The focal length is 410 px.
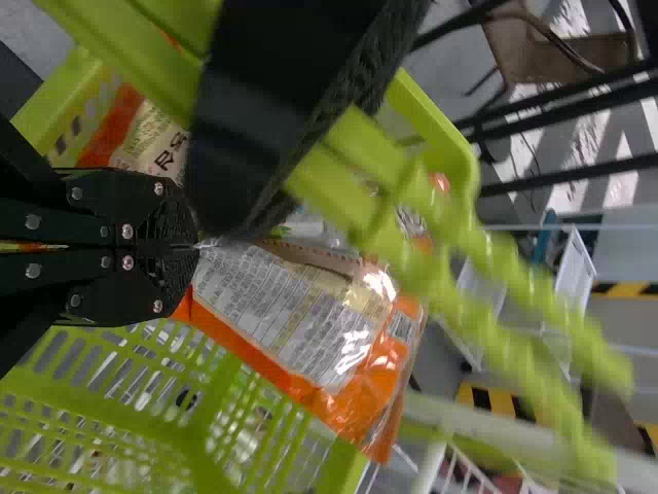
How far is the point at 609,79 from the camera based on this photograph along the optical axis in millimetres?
1054

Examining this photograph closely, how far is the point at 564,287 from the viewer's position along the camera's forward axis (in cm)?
156.9

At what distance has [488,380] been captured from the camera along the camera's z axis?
1.85 m

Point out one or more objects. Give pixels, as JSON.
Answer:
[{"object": "orange-edged bag", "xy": [298, 309]}]

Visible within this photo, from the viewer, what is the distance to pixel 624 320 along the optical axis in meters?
1.65

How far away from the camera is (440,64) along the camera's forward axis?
6.417 feet

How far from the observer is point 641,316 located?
5.315 ft
